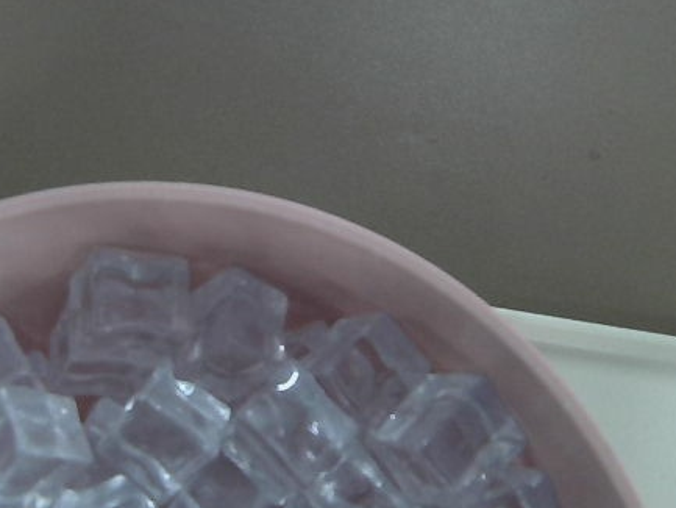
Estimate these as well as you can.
Distance of the spot at <567, 60> relative to the spot at <322, 10>, in m? -> 0.086
Distance of the spot at <72, 296> relative to the spot at <464, 258>, in m? -> 0.128
Distance of the spot at <481, 219> relative to the spot at <89, 314>, in m? -> 0.133
How far from the camera would you say the spot at <322, 10> is, in m? -> 0.247
At what distance from the camera does the spot at <89, 314> appear, in m? -> 0.166
Is the spot at <464, 258> or the spot at <72, 296> the nearer one? -> spot at <72, 296>
How far does the camera sit from the spot at <567, 60>, in m? -> 0.250
How far away does the spot at <447, 233> sit from the point where this was shot, in m? -> 0.242
